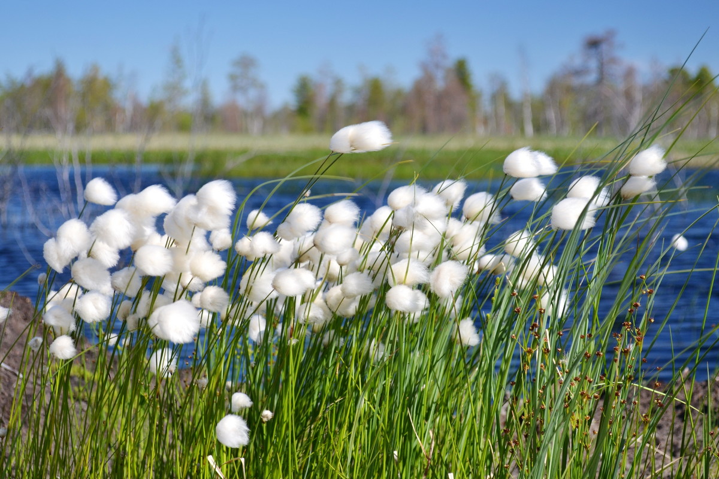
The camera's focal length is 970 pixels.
The object referred to as the white fluffy seed head at (360, 138) is roughly 0.043 metres long.
By my estimate, the white fluffy seed head at (360, 138) is 0.667 metres from the camera.
